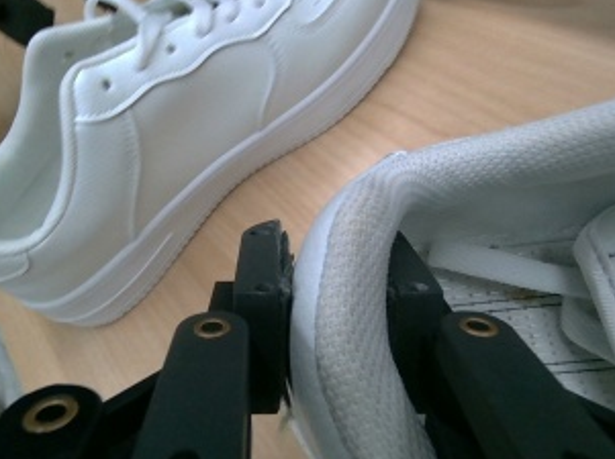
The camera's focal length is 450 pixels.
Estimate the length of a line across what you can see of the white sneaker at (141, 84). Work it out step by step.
True size: about 10.1 cm
Edge pixels: (84, 21), (233, 185)
Size in the image = sqrt((233 - 84)^2 + (185 - 21)^2) = 222 px
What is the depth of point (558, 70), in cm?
20.8
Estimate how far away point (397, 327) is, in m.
0.08
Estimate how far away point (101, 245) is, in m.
0.20
